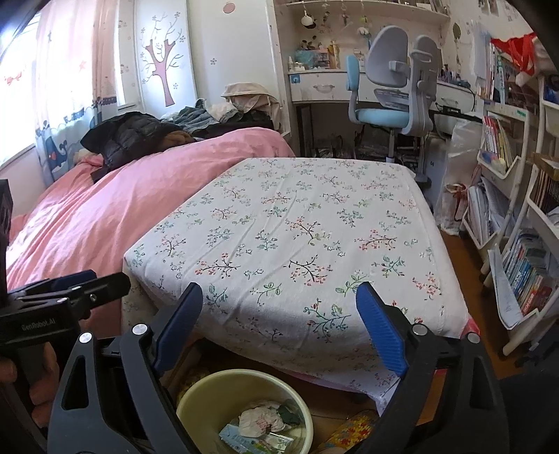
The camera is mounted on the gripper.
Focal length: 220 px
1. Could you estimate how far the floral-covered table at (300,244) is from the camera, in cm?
Around 29.0 centimeters
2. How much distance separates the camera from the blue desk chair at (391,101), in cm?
Around 73.3 centimeters
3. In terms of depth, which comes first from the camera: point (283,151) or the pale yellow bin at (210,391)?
The pale yellow bin at (210,391)
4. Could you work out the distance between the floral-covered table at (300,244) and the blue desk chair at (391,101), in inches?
Around 34.0 inches
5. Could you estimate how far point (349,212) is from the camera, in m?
Around 0.345 meters
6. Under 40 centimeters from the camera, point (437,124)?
No
